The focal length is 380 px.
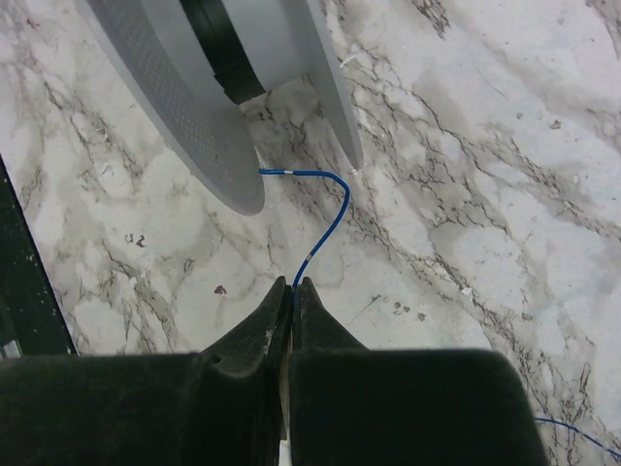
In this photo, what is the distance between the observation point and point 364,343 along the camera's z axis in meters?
0.285

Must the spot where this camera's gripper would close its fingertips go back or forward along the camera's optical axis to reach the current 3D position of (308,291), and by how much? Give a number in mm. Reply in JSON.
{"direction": "back", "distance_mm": 26}

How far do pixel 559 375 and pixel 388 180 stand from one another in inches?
7.22

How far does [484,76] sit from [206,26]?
0.678 feet

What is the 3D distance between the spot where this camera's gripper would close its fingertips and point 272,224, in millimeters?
154

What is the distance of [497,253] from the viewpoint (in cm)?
27.3

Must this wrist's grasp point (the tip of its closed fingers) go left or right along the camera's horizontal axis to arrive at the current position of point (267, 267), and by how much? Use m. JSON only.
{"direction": "left", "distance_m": 0.030}

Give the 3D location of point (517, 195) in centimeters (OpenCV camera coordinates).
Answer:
(14.7, -2.9, 27.1)

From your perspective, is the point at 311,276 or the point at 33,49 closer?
the point at 311,276

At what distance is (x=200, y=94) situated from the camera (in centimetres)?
18.2

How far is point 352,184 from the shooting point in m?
0.289

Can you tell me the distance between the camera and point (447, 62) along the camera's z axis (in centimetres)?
28.1

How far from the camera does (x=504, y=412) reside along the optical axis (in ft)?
0.097

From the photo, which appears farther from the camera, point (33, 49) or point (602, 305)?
point (33, 49)

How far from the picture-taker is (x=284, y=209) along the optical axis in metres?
0.297

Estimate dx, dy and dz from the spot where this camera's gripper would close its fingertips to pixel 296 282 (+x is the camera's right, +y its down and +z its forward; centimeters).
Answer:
(-0.7, 1.6, 13.8)

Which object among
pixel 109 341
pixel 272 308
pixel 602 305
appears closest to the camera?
pixel 272 308

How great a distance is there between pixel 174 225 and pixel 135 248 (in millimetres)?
39

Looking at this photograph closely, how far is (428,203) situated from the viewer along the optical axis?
0.281m

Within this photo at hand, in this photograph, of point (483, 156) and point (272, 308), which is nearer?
point (272, 308)

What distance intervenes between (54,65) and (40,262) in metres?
0.173

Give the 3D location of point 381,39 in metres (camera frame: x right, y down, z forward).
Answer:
(0.052, -0.150, 0.288)

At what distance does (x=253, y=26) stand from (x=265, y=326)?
0.458 ft

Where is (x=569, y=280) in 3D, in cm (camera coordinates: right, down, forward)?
(18.0, 3.1, 26.5)

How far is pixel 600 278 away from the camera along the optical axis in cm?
26.2

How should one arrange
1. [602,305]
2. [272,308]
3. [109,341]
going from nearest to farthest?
[272,308] → [602,305] → [109,341]

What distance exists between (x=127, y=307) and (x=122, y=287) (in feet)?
0.055
